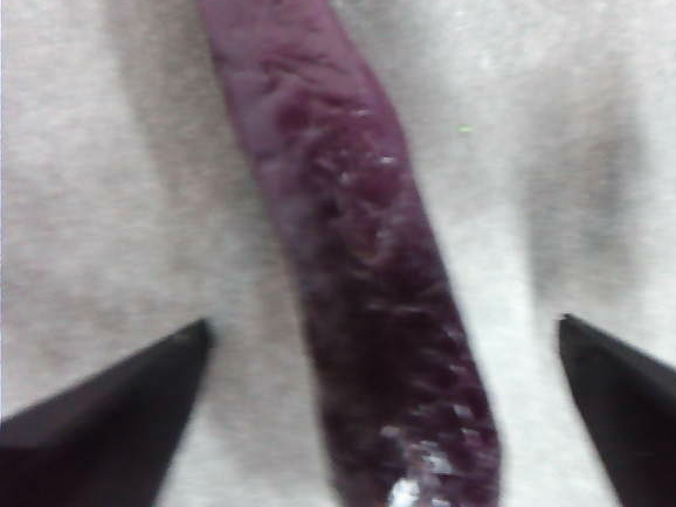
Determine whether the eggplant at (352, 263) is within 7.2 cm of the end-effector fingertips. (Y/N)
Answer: Y
